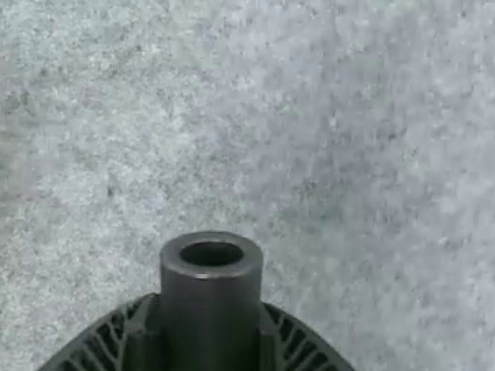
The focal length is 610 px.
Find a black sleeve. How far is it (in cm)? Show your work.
Location: (212, 325)
Opposite edges: (166, 335), (259, 333)
Size in pixels = √((259 − 166)² + (335 − 333)²) = 93 px
Real size ≈ 1.8 cm
Depth = focal length × real size ÷ size in pixels = 610 × 1.8 ÷ 93 = 11.8 cm
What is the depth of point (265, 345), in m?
0.119
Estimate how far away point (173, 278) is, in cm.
11.4
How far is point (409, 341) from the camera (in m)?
0.284
